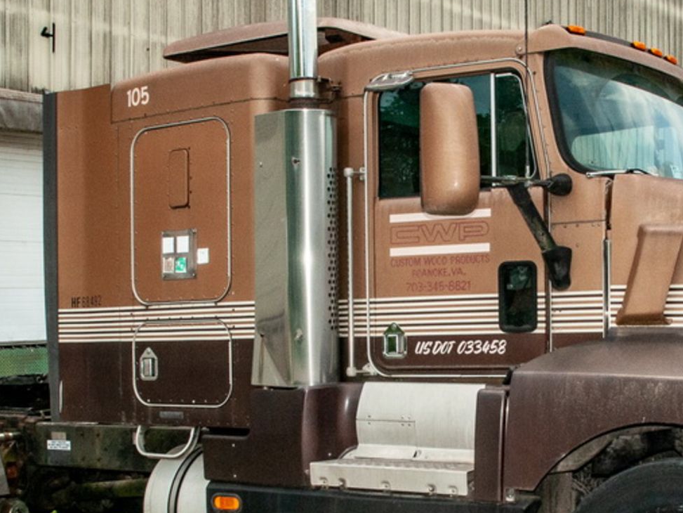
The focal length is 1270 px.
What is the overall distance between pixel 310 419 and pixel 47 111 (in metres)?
2.56

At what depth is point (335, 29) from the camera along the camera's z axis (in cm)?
651

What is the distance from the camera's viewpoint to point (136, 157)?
6765 millimetres

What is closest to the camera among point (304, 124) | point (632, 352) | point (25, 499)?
point (632, 352)

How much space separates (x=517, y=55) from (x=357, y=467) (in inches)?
76.3

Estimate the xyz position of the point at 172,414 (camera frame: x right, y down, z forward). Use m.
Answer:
(-0.86, 0.81, 6.61)

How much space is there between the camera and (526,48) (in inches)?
217

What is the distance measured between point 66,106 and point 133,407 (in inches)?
66.6

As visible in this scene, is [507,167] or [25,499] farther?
[25,499]

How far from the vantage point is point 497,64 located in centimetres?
557

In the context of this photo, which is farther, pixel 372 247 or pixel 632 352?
pixel 372 247

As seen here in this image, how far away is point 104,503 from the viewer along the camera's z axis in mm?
8531

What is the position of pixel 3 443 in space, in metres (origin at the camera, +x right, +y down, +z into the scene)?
(-1.97, 1.09, 7.60)

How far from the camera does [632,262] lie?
5191 mm

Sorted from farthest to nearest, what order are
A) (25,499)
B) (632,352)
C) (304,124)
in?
(25,499), (304,124), (632,352)

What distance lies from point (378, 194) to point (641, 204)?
1.29 m

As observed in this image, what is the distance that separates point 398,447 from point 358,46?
74.7 inches

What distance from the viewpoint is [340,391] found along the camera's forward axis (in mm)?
5940

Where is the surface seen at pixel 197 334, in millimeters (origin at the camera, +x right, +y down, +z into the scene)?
(-719, 392, 6483)

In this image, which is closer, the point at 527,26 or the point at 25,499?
the point at 527,26

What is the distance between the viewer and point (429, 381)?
5747 mm

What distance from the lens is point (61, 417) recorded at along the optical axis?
23.6ft

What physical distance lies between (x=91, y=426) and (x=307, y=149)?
2.17 meters
